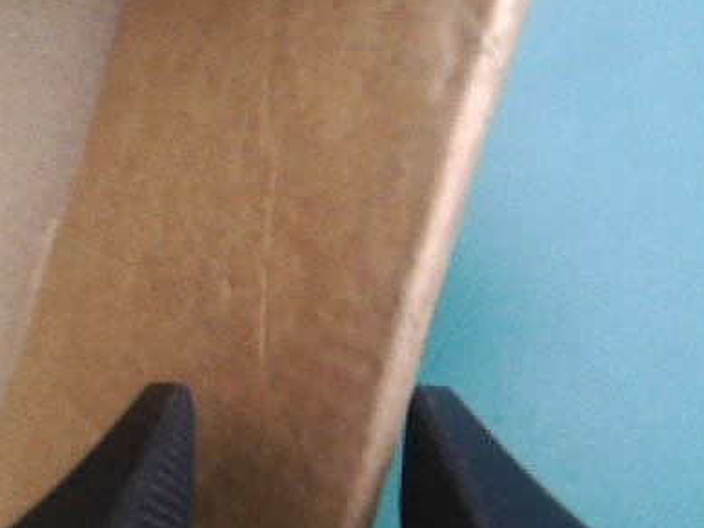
The distance from the camera to the surface at 548,86 is 19.8 cm.
Measured from the camera, the surface at 479,483 is 9.5 cm away.
Taking depth into account, the surface at 66,60 and the surface at 563,117 are 10.8 cm apart.
